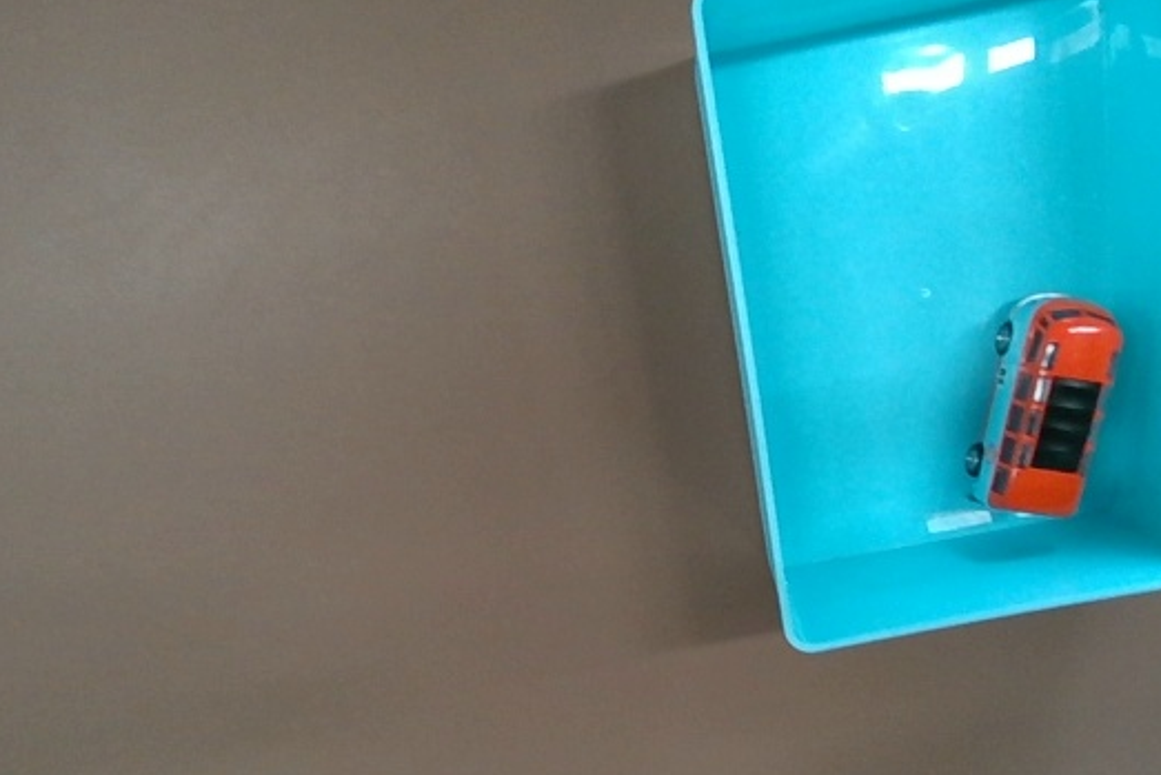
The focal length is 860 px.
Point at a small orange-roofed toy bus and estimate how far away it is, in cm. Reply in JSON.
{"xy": [1057, 345], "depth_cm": 45.4}
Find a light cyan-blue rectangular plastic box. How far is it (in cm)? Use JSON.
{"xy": [940, 152], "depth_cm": 47.5}
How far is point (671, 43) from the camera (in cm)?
45.9
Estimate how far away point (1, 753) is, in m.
0.568
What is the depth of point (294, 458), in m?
0.517
